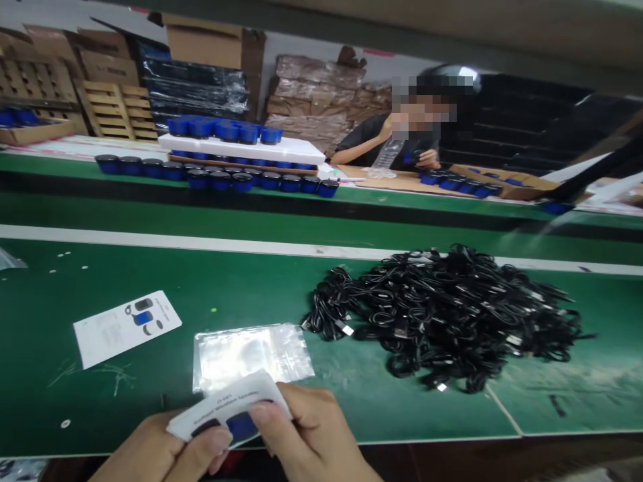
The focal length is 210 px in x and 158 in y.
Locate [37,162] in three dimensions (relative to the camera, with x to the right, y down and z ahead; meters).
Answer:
(-0.805, -0.305, 0.415)

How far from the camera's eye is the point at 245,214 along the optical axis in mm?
708

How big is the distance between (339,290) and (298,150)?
24.22 inches

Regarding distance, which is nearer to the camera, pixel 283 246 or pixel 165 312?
pixel 165 312

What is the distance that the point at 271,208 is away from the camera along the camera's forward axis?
758 mm

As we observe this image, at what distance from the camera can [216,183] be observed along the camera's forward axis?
0.556 m

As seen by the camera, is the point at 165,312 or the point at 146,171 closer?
the point at 165,312

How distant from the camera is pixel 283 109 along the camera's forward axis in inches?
98.77

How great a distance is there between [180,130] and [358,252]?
67.7 centimetres

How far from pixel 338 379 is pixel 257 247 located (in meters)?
0.273

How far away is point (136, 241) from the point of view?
11.07 inches

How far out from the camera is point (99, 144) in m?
0.604

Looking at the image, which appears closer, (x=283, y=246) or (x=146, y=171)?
(x=283, y=246)

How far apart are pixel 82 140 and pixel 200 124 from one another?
543 millimetres

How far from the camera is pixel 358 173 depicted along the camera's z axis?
96.3cm

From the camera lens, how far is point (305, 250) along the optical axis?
16.91 inches

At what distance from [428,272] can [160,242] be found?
0.465 m

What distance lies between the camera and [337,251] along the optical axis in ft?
1.495

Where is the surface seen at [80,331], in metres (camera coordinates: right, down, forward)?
(-0.285, 0.145, 0.187)

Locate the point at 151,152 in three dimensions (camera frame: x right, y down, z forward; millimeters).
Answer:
(-598, -423, 624)

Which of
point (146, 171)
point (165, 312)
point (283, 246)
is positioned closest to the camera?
point (165, 312)

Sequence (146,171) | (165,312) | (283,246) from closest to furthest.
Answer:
(165,312)
(283,246)
(146,171)

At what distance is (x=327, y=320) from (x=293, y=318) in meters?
0.048
